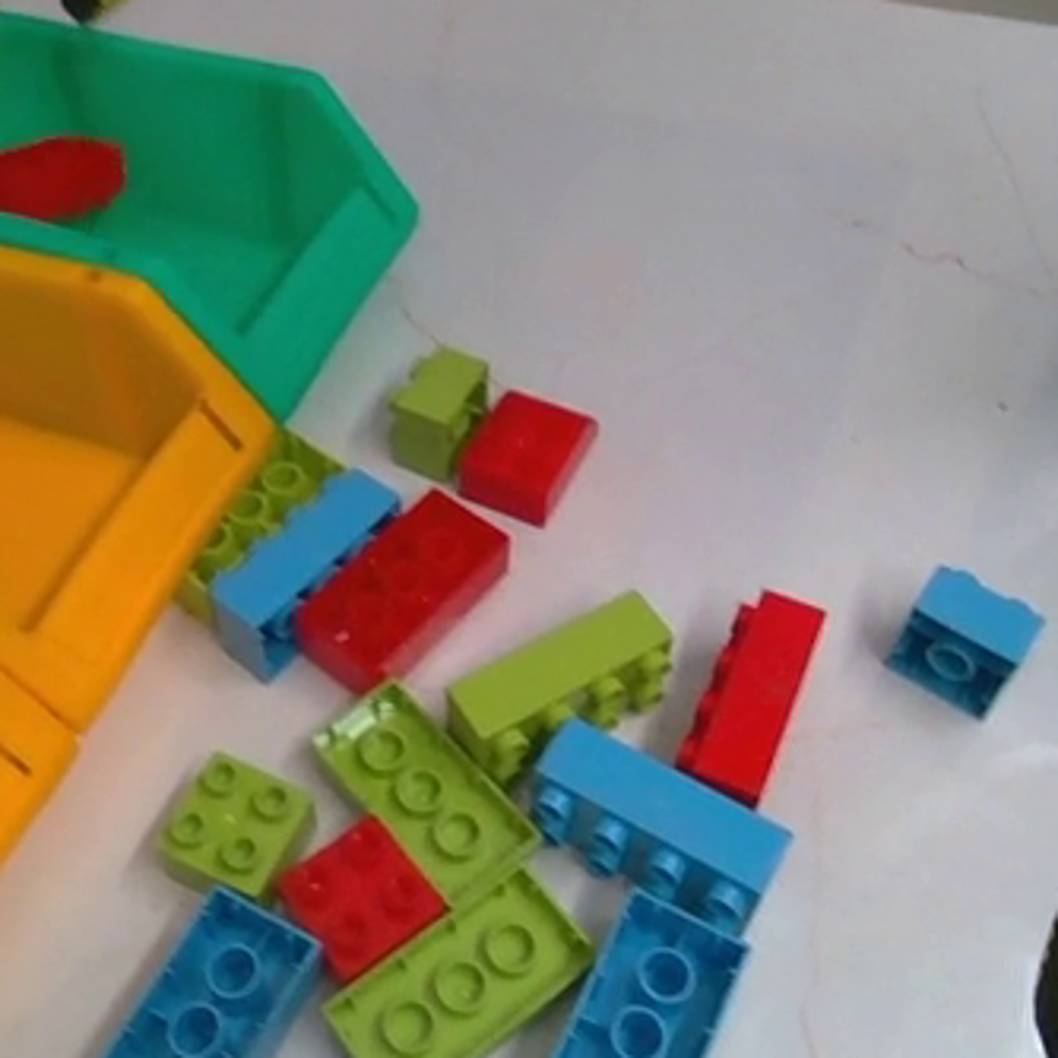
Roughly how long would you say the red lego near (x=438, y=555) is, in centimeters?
6.7 cm end to end.
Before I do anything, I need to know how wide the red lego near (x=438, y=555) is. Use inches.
roughly 1.3 in
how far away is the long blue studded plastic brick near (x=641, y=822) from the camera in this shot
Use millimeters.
About 314 mm.
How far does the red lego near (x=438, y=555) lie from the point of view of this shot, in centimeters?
Estimated at 38.1 cm.
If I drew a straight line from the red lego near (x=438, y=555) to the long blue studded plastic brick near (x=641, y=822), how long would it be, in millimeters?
Around 104 mm, point to point.
